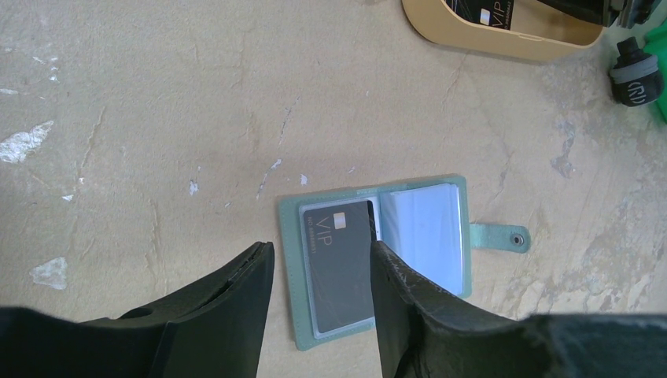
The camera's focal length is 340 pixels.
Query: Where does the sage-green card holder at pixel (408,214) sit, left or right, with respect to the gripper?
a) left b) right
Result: b) right
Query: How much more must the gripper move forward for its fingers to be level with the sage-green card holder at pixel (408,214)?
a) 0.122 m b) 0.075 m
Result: b) 0.075 m
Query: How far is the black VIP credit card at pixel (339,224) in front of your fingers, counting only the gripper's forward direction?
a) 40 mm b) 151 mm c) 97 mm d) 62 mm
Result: d) 62 mm
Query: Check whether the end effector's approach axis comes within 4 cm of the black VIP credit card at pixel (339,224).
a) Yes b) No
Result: b) No
